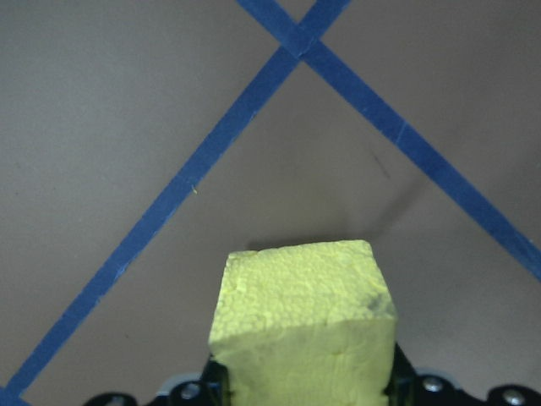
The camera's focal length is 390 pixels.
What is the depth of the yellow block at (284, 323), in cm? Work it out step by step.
True span ≈ 5.5 cm
Edge pixels: (213, 323), (395, 323)
Span in pixels = 395 − 213 = 182 px
Distance from the camera = focal length × true span / span in pixels = 390 × 5.5 / 182 = 11.8 cm
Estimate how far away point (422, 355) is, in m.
0.197
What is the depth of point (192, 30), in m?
0.154
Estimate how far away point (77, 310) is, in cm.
19.5
